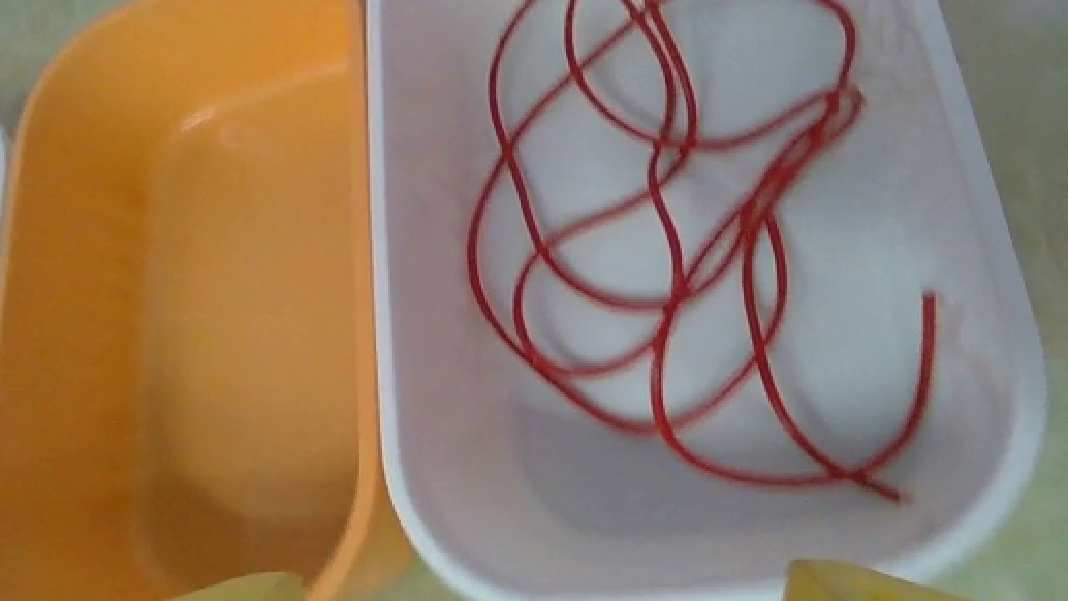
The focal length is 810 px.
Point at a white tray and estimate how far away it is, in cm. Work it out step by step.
Pixel: (430, 496)
Edge pixels: (374, 220), (995, 189)
Apparent size = sqrt((995 - 374)^2 + (220 - 189)^2) = 622 px
Actual size ≈ 16.6 cm
Distance from the camera = focal length * actual size / apparent size = 810 * 16.6 / 622 = 21.6 cm
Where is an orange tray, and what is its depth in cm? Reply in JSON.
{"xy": [153, 310], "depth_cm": 35.1}
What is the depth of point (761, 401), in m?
0.249
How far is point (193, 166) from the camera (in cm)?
36.7
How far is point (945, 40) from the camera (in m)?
0.197
